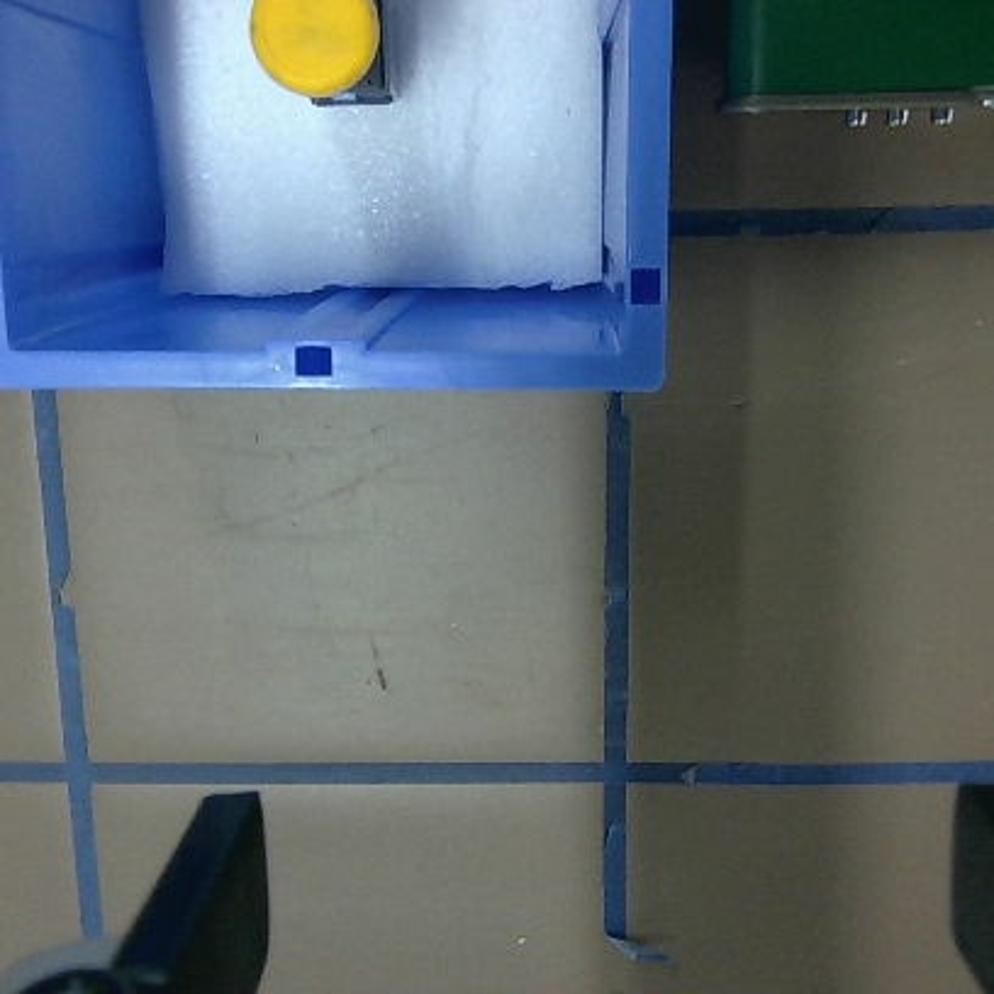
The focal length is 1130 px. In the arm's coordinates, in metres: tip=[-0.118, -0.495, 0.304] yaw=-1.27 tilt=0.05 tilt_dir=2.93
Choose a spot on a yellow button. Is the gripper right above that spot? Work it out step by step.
Yellow button: at (315, 13)
Spot straight below the gripper: (566, 435)
Error right in the picture ≈ -0.074 m
Error up in the picture ≈ 0.149 m
Picture right, in the arm's axes = (cos(yaw), sin(yaw)) = (cos(-1.27), sin(-1.27)) = (0.296, -0.955)
Picture up, in the arm's axes = (-sin(yaw), cos(yaw)) = (0.955, 0.296)
Move = error right × picture right + error up × picture up = -0.074 × (0.296, -0.955) + 0.149 × (0.955, 0.296) = (0.120, 0.115) m
New position = tip + move = (-0.118, -0.495) + (0.120, 0.115) = (0.002, -0.380) m
Distance to move = √(0.120² + 0.115²) = 0.166 m
Lined up (within 0.02 m)? 0.166 ≥ 0.02, so no
